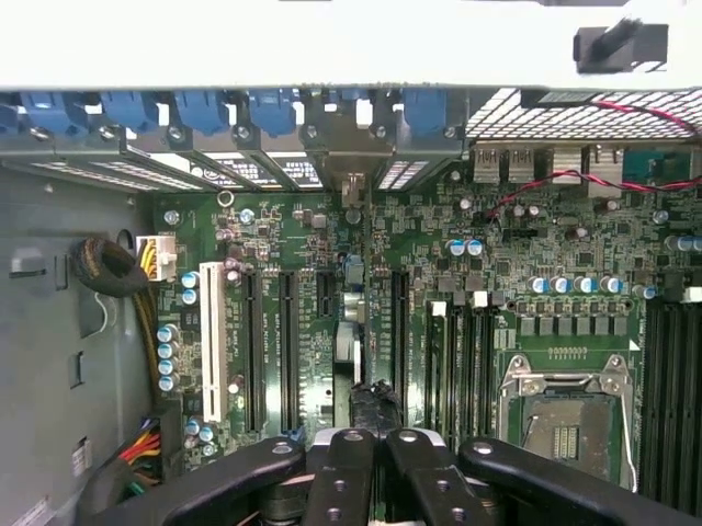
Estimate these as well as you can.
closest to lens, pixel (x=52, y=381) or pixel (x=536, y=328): pixel (x=52, y=381)
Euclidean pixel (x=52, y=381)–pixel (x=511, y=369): 8.7 in
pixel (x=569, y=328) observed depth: 9.3 in
